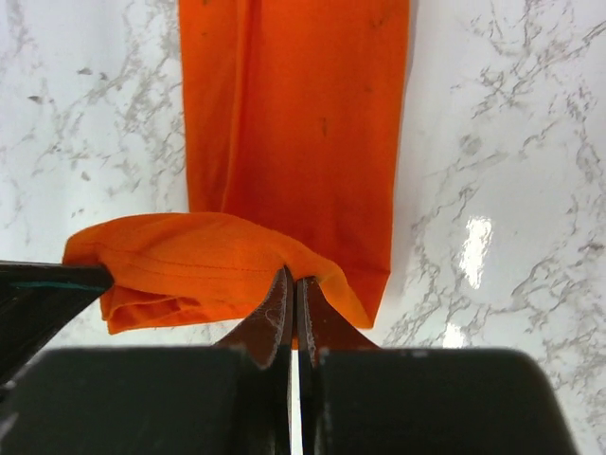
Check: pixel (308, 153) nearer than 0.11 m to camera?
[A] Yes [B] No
B
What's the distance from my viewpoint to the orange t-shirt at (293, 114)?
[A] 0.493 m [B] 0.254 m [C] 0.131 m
B
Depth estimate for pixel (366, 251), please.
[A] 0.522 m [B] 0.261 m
B
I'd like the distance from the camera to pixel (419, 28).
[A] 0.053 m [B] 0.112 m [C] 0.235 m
C
